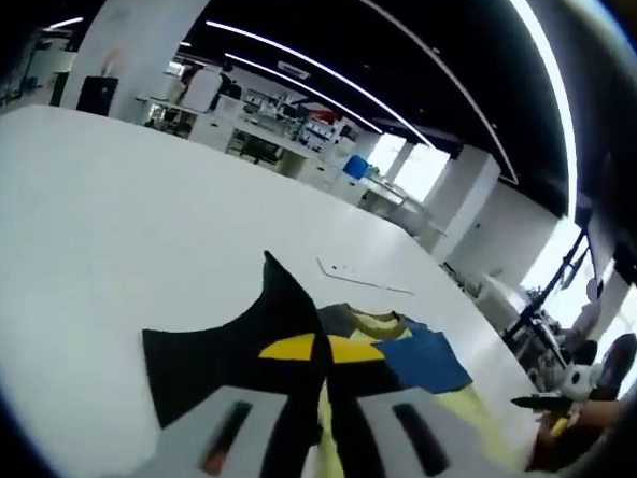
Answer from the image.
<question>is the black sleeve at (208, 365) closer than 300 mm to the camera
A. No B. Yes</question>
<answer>B</answer>
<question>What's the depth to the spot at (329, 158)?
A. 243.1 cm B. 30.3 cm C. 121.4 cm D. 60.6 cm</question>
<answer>A</answer>
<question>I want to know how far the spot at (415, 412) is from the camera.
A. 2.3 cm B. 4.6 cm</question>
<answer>B</answer>
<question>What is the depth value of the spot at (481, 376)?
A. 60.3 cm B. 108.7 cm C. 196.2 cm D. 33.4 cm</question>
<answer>D</answer>
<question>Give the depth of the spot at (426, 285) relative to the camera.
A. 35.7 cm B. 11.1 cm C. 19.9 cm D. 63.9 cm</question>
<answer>D</answer>
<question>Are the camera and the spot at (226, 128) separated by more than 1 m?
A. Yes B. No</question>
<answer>A</answer>
